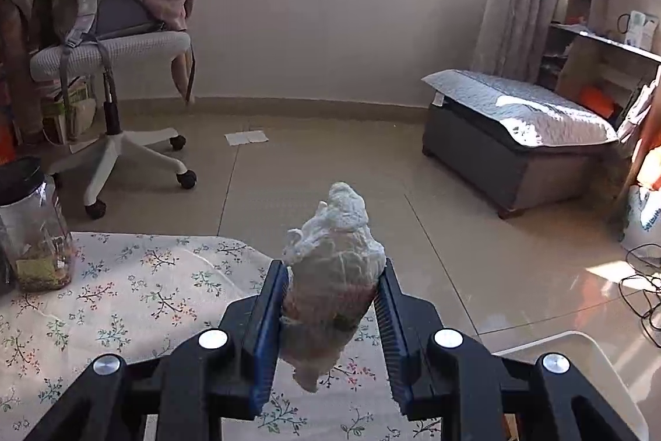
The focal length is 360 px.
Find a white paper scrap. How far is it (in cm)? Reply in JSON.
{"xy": [246, 137], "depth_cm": 149.7}
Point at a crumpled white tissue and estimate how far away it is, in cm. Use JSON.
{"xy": [333, 259], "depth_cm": 10.7}
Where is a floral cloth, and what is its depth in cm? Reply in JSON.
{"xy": [47, 352], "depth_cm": 28.4}
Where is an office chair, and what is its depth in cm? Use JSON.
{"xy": [117, 49], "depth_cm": 74.7}
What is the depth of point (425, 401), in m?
0.06
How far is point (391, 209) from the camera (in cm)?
112.1
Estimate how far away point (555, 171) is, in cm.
107.0
